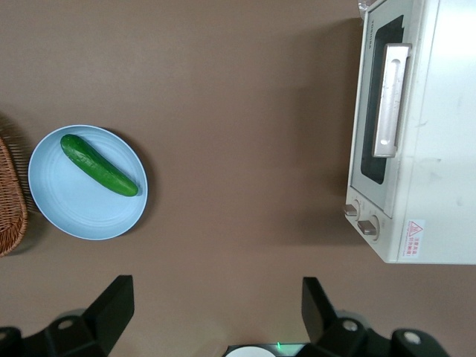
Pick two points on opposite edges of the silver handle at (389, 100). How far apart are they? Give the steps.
Physical span: about 13.2 cm
Endpoints: (382, 157), (398, 43)
Span in pixels = sqrt((398 - 382)^2 + (157 - 43)^2) = 115 px
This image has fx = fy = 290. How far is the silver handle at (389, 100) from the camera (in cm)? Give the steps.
Distance from the camera = focal length * physical span / span in pixels = 290 * 13.2 / 115 = 33.3 cm
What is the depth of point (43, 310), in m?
0.635
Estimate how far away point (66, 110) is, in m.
0.527
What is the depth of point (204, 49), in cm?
50.2
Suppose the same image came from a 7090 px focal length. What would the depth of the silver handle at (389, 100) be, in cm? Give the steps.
Distance from the camera = focal length * physical span / span in pixels = 7090 * 13.2 / 115 = 813.8 cm
